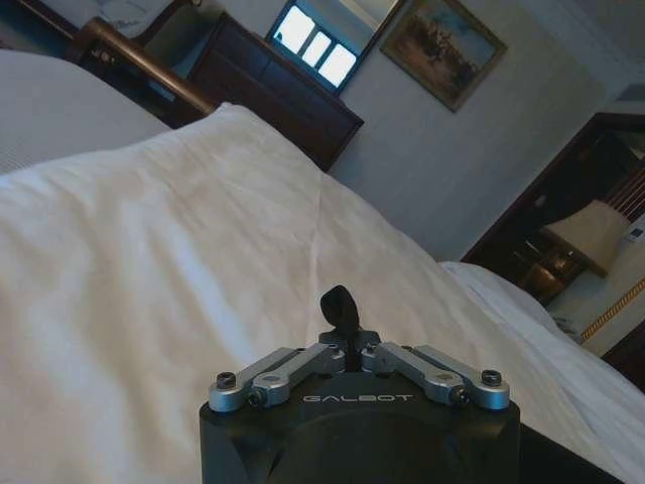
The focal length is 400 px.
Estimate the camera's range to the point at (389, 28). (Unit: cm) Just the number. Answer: 298.7
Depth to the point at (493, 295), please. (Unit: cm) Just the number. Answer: 135.5
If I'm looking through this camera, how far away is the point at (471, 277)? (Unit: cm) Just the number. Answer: 150.3
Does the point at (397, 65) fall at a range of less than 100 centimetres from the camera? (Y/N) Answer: N
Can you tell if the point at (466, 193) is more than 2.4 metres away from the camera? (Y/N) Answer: Y
